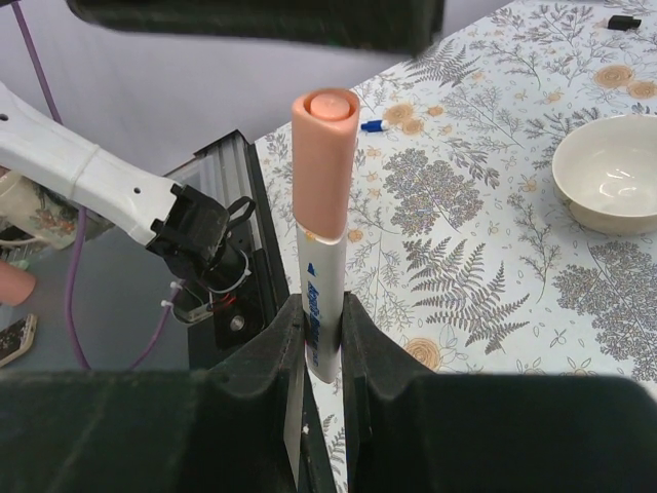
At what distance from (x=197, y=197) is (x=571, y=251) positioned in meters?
0.39

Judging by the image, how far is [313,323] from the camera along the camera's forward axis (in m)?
0.12

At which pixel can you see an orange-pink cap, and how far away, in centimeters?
(325, 153), 7.4 centimeters

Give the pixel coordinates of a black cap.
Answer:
[623,22]

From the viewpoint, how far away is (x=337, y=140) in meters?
0.07

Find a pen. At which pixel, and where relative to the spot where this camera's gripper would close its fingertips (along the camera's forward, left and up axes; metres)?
[319, 269], offset (-0.047, 0.001, 0.014)

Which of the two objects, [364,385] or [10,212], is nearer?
[364,385]

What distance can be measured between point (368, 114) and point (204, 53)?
0.27 metres

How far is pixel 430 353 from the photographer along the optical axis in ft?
1.27

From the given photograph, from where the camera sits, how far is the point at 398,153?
0.55 m

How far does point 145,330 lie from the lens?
55.9 cm

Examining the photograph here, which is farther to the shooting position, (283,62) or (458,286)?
(283,62)

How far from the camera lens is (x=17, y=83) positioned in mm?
565

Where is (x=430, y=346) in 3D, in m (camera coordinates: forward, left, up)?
(0.392, -0.099, -0.093)

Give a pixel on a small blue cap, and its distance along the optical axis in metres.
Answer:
(371, 125), 0.587 metres

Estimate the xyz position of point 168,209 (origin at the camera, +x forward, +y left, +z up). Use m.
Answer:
(0.421, 0.167, 0.044)

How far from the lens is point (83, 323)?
0.62m

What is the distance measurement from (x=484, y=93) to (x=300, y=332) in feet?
1.79

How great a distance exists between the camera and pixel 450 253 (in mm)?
437

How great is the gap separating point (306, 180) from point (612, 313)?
1.213 ft

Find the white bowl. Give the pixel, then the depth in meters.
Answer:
(610, 185), 0.393 meters

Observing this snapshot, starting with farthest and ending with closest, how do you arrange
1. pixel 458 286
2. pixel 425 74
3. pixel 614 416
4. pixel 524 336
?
pixel 425 74 > pixel 458 286 > pixel 524 336 > pixel 614 416
